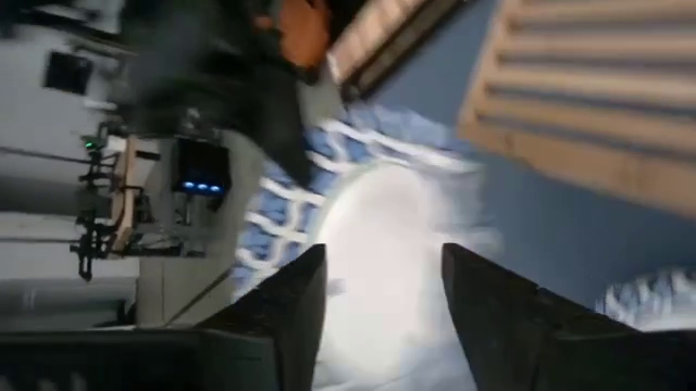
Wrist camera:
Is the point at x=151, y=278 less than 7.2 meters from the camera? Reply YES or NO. YES
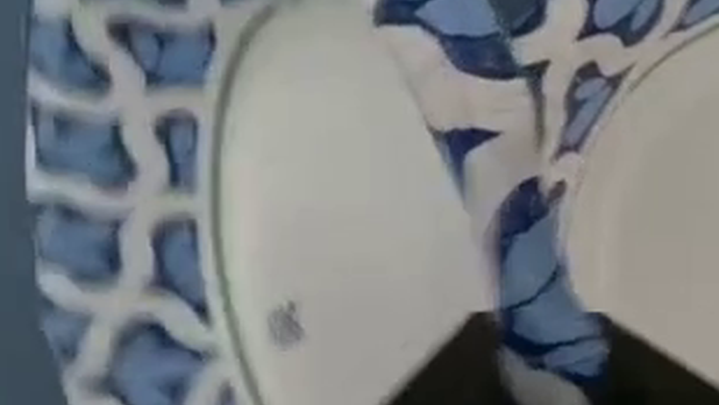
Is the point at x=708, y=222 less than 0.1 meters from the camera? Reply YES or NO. NO
